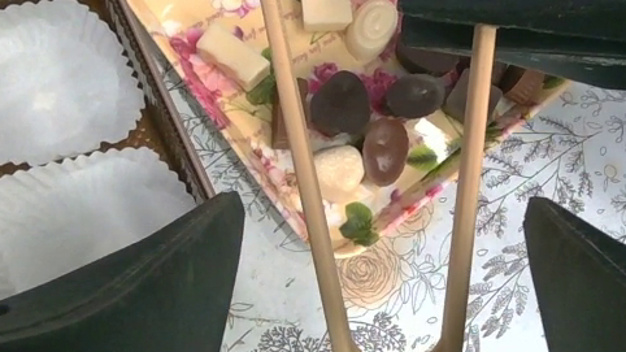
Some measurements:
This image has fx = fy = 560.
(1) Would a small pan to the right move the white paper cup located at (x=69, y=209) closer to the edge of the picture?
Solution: Yes.
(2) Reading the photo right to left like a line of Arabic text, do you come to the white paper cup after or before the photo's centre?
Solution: After.
